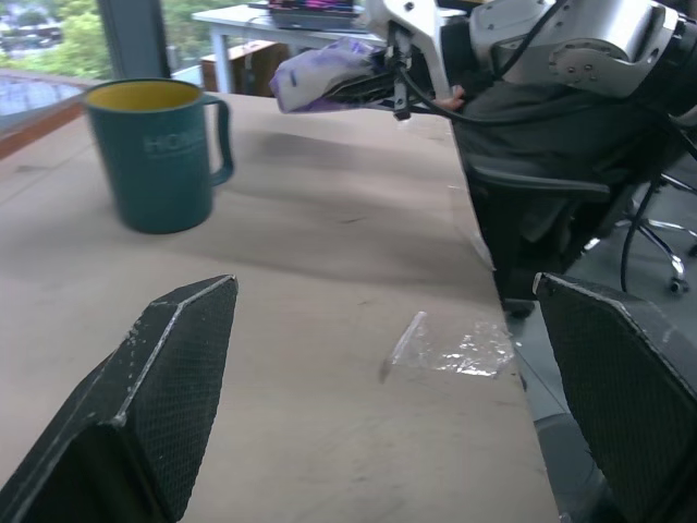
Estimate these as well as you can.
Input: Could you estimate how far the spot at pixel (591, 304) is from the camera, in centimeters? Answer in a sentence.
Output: In this image, the depth of the spot at pixel (591, 304) is roughly 8 centimeters.
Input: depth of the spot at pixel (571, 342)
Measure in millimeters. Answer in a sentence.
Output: Measured from the camera, the spot at pixel (571, 342) is 85 millimeters away.
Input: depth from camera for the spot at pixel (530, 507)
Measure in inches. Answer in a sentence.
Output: In camera coordinates, the spot at pixel (530, 507) has a depth of 7 inches.
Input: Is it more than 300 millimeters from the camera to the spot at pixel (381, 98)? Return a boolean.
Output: true
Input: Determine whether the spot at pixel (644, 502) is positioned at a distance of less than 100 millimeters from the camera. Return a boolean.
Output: true
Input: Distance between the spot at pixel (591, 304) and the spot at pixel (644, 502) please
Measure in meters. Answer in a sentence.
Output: The distance separating the spot at pixel (591, 304) and the spot at pixel (644, 502) is roughly 0.03 meters.
